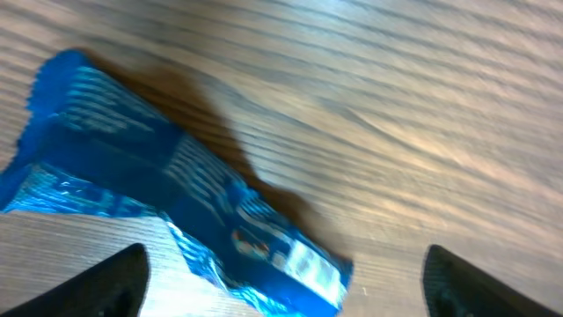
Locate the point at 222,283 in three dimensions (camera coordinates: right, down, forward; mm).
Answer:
(-26, 53, 122)

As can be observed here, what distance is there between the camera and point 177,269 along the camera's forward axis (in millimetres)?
171

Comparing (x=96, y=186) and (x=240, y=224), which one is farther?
(x=240, y=224)

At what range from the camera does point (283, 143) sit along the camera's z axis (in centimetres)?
14.1

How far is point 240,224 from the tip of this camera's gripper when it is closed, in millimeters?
43

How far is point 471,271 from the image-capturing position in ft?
0.24

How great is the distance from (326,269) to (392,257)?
6.3cm

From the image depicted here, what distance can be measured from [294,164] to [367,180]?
4.3 cm

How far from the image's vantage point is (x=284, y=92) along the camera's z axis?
0.426ft

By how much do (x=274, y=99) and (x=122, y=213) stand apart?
7.7cm

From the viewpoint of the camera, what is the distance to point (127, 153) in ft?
0.33

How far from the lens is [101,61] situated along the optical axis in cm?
11.5

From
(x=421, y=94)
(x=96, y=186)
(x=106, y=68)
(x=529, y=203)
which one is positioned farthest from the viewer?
(x=529, y=203)

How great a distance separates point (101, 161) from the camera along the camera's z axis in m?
0.10

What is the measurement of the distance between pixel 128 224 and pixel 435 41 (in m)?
0.18

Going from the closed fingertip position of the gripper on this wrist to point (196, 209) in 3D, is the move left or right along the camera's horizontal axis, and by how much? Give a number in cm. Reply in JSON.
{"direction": "left", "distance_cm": 3.2}

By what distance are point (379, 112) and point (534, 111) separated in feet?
0.28

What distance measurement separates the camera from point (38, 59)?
0.11 metres

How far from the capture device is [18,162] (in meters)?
0.10

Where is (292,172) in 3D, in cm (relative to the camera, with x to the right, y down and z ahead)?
(0.5, 0.6, 14.9)

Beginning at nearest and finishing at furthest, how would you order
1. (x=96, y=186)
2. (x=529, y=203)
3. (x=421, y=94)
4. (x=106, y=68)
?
(x=96, y=186), (x=106, y=68), (x=421, y=94), (x=529, y=203)

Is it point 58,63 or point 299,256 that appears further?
point 299,256

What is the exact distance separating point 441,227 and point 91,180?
189 mm

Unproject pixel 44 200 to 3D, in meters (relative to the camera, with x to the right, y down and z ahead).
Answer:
(-0.079, 0.013, 0.093)

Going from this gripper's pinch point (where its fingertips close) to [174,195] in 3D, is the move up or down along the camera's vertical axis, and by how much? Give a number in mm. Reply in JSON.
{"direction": "up", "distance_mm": 21}

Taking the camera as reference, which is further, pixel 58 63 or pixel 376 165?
pixel 376 165

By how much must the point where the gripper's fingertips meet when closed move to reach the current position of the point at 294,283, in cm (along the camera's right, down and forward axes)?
(0.7, 2.7, 4.4)
